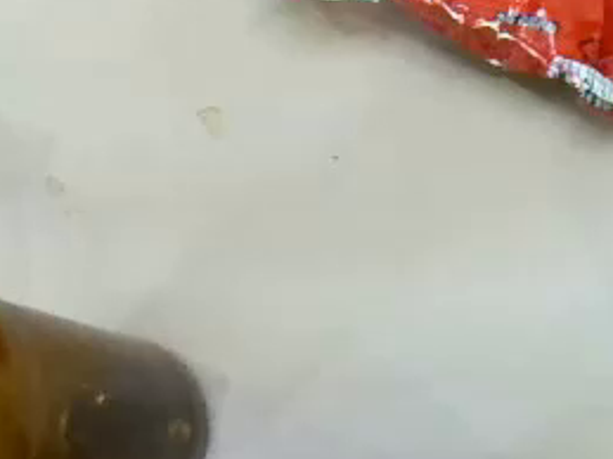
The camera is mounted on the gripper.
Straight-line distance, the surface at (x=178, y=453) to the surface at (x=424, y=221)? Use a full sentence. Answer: The real-world distance between the surface at (x=178, y=453) and the surface at (x=424, y=221) is approximately 9.7 cm.
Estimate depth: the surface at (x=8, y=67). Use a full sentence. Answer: From the viewpoint of this photo, the surface at (x=8, y=67) is 30.6 cm away.
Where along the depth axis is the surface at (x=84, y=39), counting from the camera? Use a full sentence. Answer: Measured from the camera, the surface at (x=84, y=39) is 30.0 cm away.
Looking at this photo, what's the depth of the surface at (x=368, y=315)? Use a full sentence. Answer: The camera depth at the surface at (x=368, y=315) is 24.7 cm.
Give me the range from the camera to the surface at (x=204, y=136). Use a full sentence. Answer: The camera's distance to the surface at (x=204, y=136) comes out to 27.6 cm.
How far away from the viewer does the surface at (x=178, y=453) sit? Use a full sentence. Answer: The surface at (x=178, y=453) sits 23.0 cm from the camera.
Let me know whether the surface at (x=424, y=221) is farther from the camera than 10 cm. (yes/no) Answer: yes
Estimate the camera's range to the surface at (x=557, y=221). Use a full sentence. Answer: Seen from the camera, the surface at (x=557, y=221) lies at a depth of 24.0 cm.
